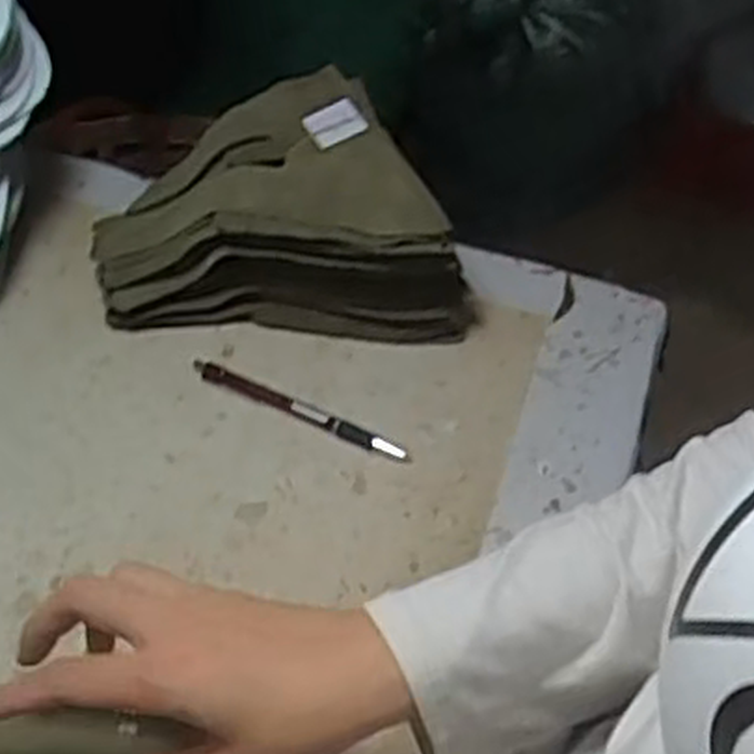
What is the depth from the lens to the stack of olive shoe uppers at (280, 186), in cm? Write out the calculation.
Edges: (93, 226), (452, 228)
Physical size across the view ≈ 22.5 cm
Apparent size = √((452 − 93)² + (228 − 226)²) = 359 px
Focal length ≈ 1060 px
Depth = focal length × physical size / apparent size = 1060 × 22.5 / 359 = 66.4 cm
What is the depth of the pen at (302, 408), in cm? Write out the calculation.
Edges: (193, 364), (411, 459)
Physical size across the view ≈ 14.2 cm
Apparent size = √((411 − 193)² + (459 − 364)²) = 238 px
Depth = focal length × physical size / apparent size = 1060 × 14.2 / 238 = 63.2 cm
